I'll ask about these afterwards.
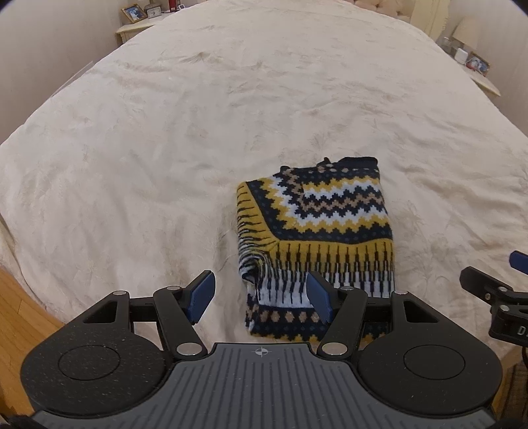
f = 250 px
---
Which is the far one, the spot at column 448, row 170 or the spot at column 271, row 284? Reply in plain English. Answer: The spot at column 448, row 170 is the more distant one.
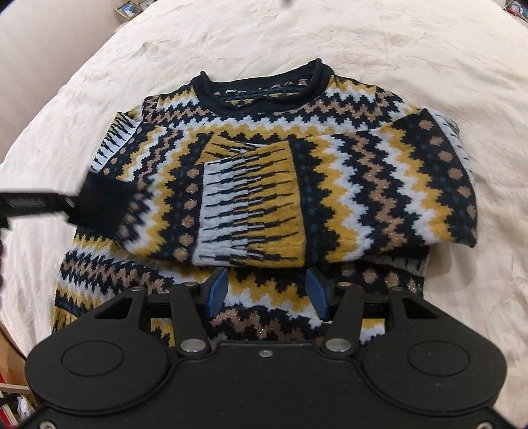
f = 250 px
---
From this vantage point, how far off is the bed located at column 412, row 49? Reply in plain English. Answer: About 23.7 cm.
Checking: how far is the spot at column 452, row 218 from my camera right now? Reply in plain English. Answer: I'd estimate 12.6 cm.
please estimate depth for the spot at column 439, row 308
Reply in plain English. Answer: Estimated at 14.1 cm.
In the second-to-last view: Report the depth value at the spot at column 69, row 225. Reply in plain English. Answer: Close to 32.2 cm.
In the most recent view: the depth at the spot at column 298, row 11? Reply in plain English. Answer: Looks like 35.1 cm.
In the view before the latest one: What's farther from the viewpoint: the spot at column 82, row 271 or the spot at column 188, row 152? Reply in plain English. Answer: The spot at column 188, row 152 sits farther back.
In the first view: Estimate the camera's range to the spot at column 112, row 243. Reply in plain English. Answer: It's roughly 32.0 cm from the lens.
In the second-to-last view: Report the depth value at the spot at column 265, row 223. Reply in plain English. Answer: 30.0 cm, roughly.
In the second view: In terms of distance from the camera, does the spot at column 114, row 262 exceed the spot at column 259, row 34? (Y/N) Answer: N
